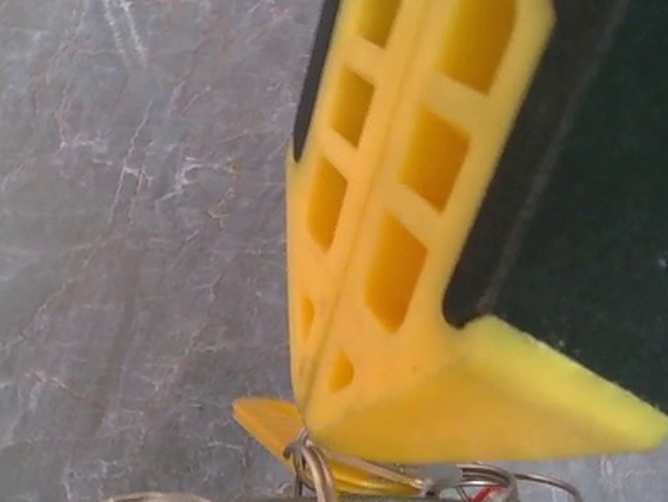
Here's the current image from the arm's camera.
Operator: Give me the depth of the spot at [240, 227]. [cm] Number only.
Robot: 31.8
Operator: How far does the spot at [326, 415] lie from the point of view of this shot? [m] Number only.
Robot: 0.079
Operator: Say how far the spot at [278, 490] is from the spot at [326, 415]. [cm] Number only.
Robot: 16.6
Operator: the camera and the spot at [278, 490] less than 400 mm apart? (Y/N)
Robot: Y
